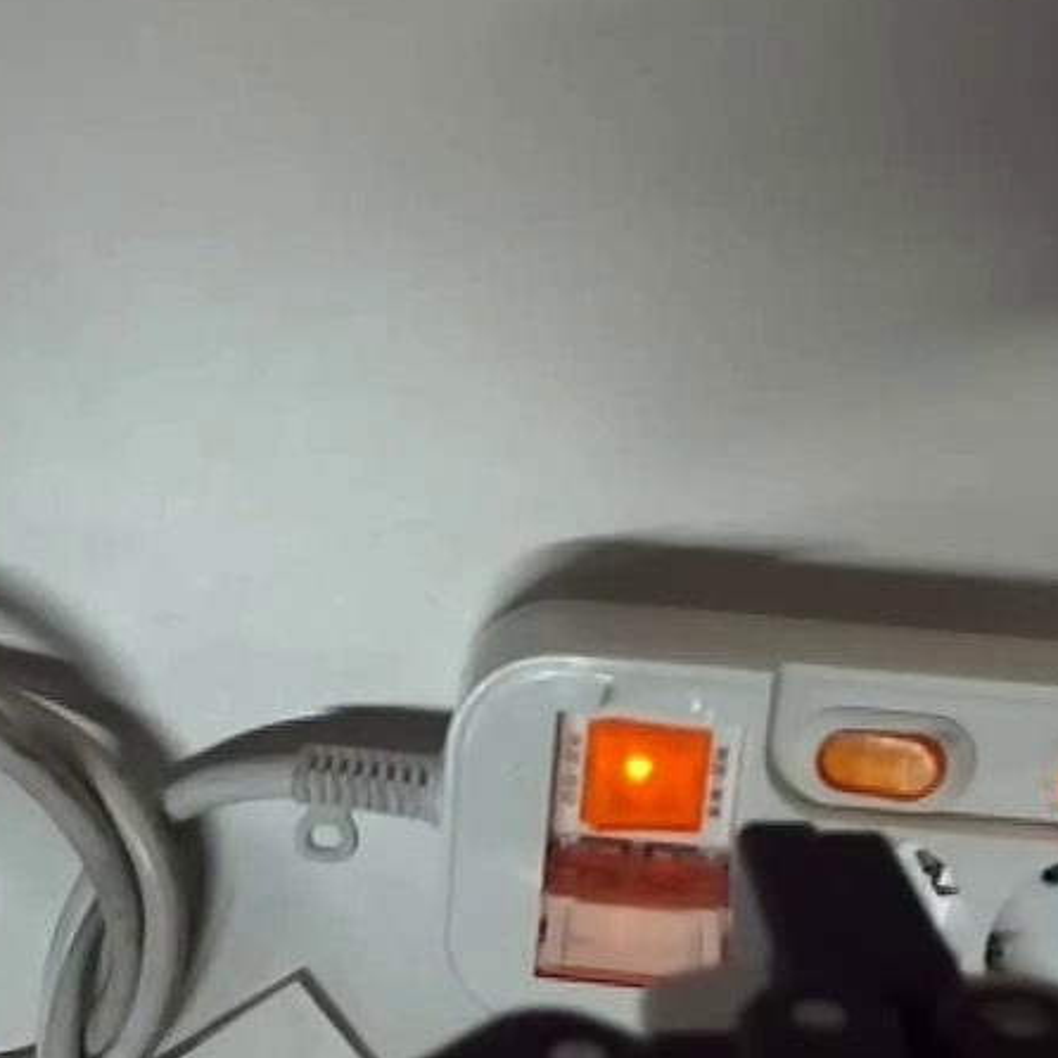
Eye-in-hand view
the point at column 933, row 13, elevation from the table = 0.0 in
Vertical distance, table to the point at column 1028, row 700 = 1.5 in
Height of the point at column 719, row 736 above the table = 1.5 in
